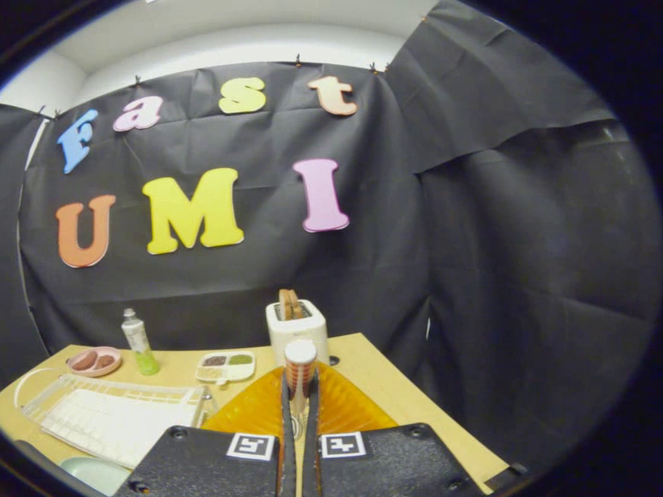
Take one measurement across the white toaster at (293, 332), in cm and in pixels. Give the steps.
True size ≈ 12.5 cm
Edges: (269, 336), (326, 329)
Apparent size = √((326 − 269)² + (336 − 329)²) = 57 px
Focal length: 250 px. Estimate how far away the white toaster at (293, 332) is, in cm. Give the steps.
Depth = focal length × true size ÷ apparent size = 250 × 12.5 ÷ 57 = 54.8 cm
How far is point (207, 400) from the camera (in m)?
0.364
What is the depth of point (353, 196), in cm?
86.6
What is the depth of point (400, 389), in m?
0.439
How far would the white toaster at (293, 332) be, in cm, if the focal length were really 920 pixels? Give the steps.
Depth = focal length × true size ÷ apparent size = 920 × 12.5 ÷ 57 = 201.8 cm
